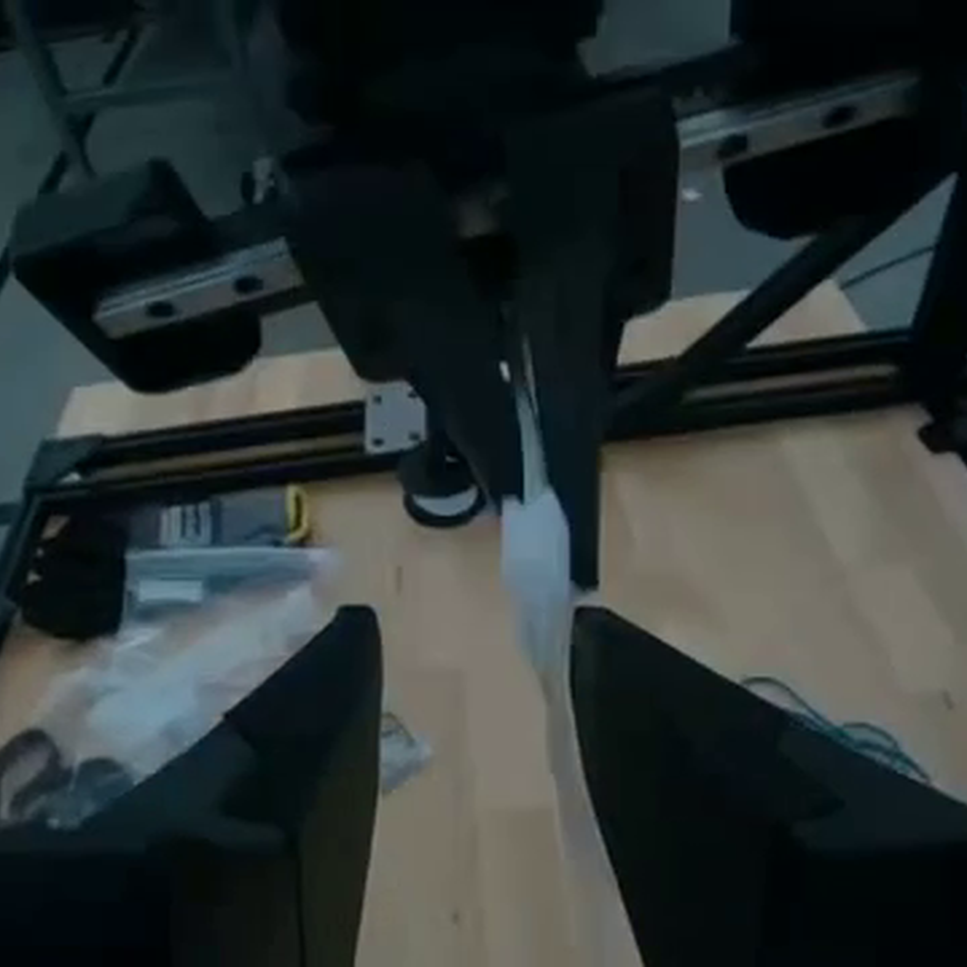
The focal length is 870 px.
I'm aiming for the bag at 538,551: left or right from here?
right
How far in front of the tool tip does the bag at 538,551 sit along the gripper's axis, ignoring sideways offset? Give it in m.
approximately 0.031 m
